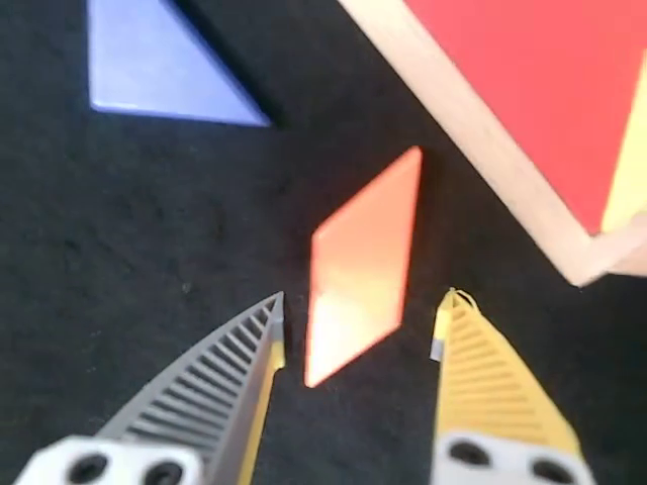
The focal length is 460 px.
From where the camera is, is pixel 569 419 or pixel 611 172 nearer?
pixel 611 172

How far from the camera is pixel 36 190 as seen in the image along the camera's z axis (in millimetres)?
139

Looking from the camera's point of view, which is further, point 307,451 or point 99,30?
point 307,451

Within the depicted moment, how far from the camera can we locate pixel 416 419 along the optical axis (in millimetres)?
141

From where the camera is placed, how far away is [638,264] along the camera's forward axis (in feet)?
0.39

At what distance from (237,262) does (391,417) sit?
0.07 meters

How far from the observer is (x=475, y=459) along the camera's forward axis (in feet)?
0.24

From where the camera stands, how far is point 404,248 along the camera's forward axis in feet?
0.40

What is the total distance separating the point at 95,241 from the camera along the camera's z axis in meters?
0.14

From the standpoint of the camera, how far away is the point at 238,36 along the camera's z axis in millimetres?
119

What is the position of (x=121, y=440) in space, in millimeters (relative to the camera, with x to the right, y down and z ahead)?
(-31, 34, 76)

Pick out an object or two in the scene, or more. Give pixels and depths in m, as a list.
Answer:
- orange parallelogram (364, 265): 0.124 m

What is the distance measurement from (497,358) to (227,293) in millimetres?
77

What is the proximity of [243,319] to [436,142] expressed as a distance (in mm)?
66

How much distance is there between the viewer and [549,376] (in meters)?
0.13

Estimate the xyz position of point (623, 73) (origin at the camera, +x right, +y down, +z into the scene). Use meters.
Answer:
(0.072, -0.038, 0.106)

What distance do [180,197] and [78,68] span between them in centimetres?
4.4

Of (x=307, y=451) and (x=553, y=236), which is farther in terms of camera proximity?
(x=307, y=451)
